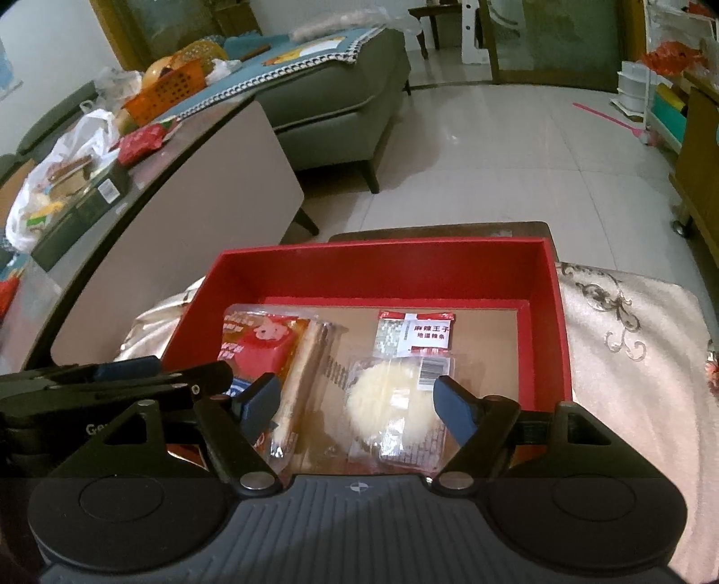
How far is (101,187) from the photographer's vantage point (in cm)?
34.1

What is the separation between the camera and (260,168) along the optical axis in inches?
23.39

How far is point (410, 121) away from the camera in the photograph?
1.139 metres

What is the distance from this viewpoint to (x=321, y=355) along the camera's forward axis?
10.63 inches

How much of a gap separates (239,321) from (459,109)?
125.9cm

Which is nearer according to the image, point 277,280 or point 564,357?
point 564,357

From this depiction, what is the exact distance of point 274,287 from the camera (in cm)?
31.5

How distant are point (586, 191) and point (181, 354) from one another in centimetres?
90.2

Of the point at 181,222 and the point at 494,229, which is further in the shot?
the point at 181,222

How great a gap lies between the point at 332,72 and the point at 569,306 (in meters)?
0.632

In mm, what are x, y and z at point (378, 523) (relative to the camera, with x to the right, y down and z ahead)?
(3, 35, 46)

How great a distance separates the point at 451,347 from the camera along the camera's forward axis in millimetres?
246

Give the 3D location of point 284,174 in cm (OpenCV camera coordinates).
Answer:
(-16.0, -28.0, 66.8)

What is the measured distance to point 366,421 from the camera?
0.574 feet

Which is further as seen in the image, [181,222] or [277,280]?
[181,222]

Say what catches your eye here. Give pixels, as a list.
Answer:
- clear-wrapped white cake (391, 404)

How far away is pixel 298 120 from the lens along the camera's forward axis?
0.685 metres

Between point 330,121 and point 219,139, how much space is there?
0.964ft
